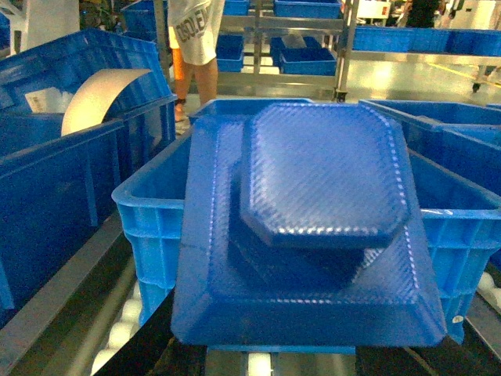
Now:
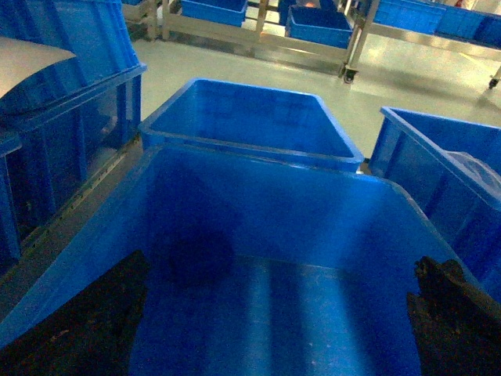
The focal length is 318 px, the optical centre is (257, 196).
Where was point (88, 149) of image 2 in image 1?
[148, 147]
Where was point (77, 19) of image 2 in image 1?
[137, 62]
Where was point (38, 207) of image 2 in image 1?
[127, 176]
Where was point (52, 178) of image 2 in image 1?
[132, 160]
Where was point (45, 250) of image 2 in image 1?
hidden
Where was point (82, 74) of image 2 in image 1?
[143, 94]
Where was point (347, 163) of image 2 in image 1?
hidden
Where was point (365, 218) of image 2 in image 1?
hidden
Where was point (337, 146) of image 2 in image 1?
hidden
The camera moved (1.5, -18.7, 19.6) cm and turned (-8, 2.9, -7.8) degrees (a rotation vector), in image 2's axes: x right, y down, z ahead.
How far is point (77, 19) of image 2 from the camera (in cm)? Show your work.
In image 1: (137, 62)
Lens distortion: small
With the camera's turn undone = (137, 62) rotated by (8, -2.9, 7.8) degrees = (133, -16)
Parallax in x = 133 − 77 = 56 px
Pixels from centre = 133 − 257 = -124 px
Depth = (focal length × move right − pixels from centre × move ahead) ÷ parallax = (318 × 1.5 − (-124) × 19.6) ÷ 56 = (477 − (-2430.4)) ÷ 56 = 2907.4 ÷ 56 = 51.9 cm
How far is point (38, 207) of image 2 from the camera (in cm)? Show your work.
In image 1: (127, 176)
Lens distortion: small
With the camera's turn undone = (127, 176) rotated by (8, -2.9, 7.8) degrees = (112, 110)
Parallax in y = 110 − 207 = -97 px
Pixels from centre = 110 − 196 = -86 px
Depth = (focal length × move down − pixels from centre × move ahead) ÷ parallax = (318 × (-18.7) − (-86) × 19.6) ÷ (-97) = (-5946.6 − (-1685.6)) ÷ (-97) = -4261 ÷ (-97) = 43.9 cm
